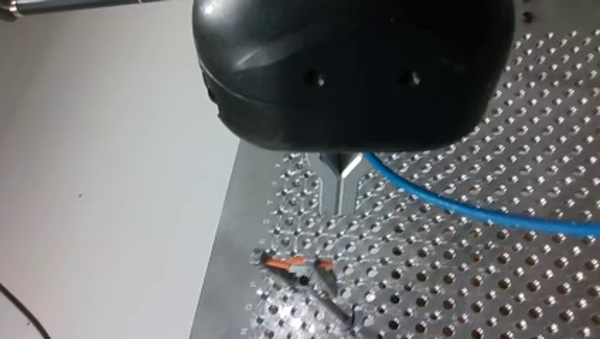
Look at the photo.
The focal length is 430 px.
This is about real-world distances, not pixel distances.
Going straight from the spot at (154, 133) to the spot at (525, 284) covers 42.0 cm.
Relative to the camera, the spot at (193, 250) sits at a depth of 42.7 cm.
The spot at (112, 82) and the spot at (252, 324) are 40.4 cm apart.
Judging by eye, the spot at (154, 133) is 52.1 cm from the camera.
Looking through the camera, the spot at (525, 284) is about 32.6 cm away.
The image puts the spot at (252, 324) at a depth of 36.7 cm.
The spot at (348, 228) is at a depth of 38.5 cm.
